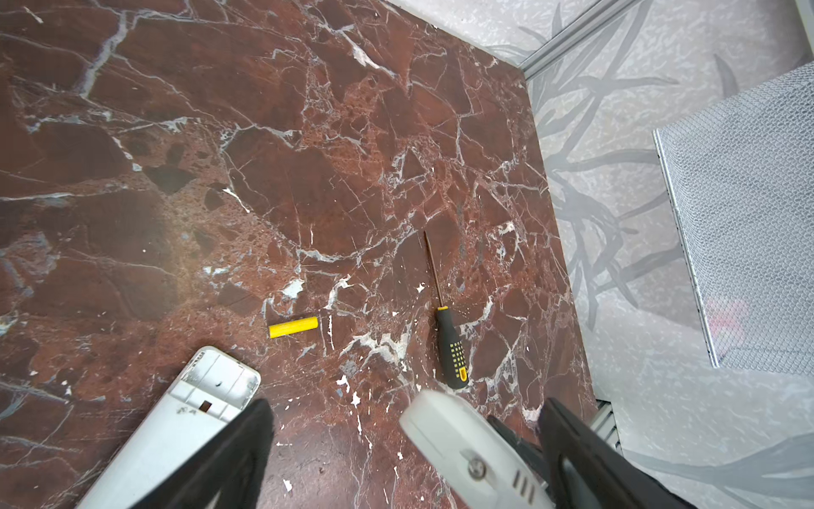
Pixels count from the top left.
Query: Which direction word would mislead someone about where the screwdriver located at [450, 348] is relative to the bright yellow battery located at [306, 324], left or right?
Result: left
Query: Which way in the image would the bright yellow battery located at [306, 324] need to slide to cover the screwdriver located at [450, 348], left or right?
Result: right
